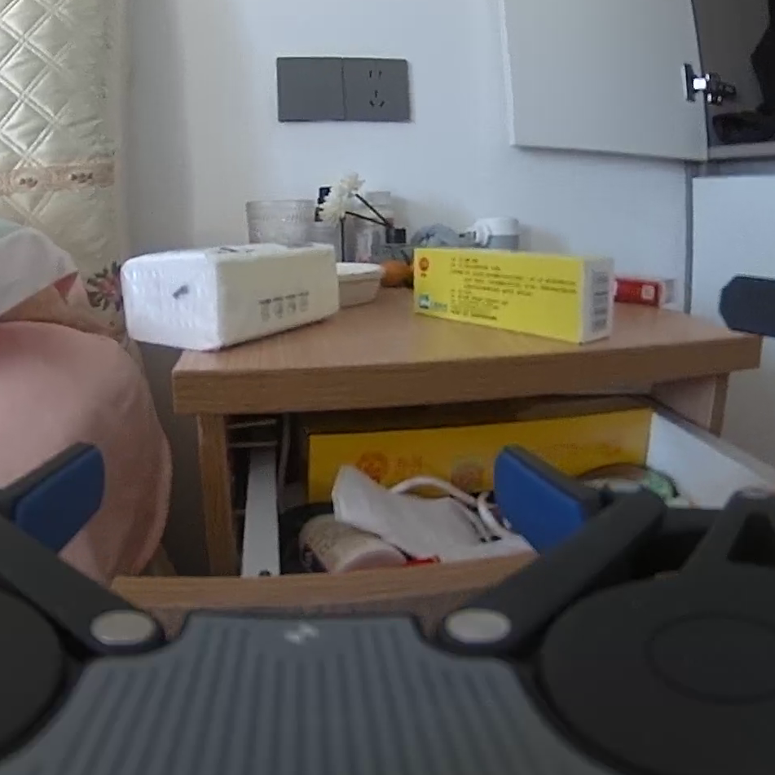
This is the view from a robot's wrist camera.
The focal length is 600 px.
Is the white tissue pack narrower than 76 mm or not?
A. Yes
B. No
A.

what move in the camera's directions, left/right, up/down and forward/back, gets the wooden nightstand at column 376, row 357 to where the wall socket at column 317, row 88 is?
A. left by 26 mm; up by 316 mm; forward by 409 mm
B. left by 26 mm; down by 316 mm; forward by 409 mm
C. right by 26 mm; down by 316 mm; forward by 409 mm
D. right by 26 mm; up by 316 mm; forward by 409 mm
A.

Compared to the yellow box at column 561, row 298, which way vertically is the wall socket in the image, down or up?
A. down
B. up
B.

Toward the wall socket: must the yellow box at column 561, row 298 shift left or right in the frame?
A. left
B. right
A.

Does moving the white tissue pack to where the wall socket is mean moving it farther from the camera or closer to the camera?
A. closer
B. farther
B.

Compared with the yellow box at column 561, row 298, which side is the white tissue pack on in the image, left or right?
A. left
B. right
A.

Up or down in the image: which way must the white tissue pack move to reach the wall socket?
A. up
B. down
A.

